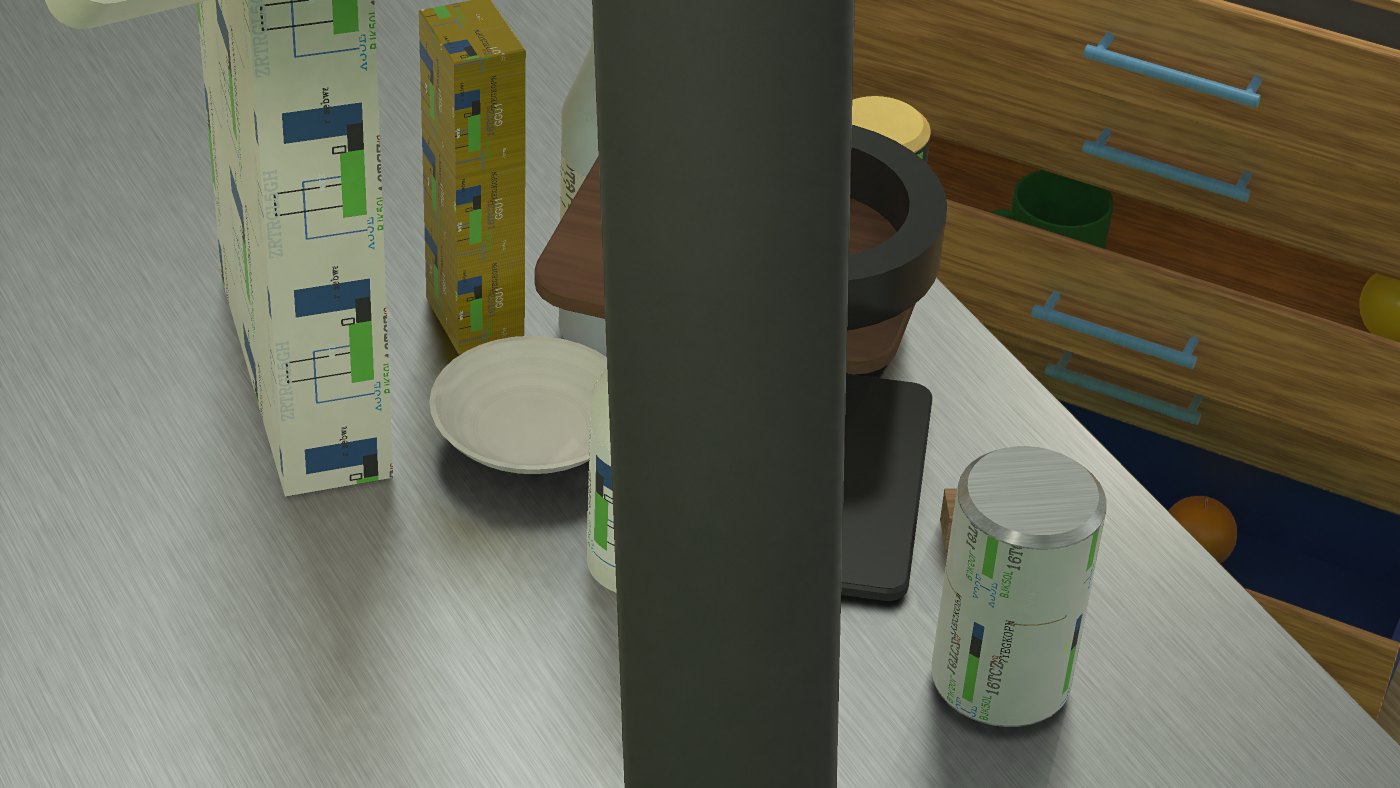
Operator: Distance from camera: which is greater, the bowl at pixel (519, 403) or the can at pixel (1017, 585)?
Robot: The bowl
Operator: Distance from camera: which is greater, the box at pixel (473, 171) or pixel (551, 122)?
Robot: Pixel (551, 122)
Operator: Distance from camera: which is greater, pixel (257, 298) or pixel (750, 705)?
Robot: Pixel (257, 298)
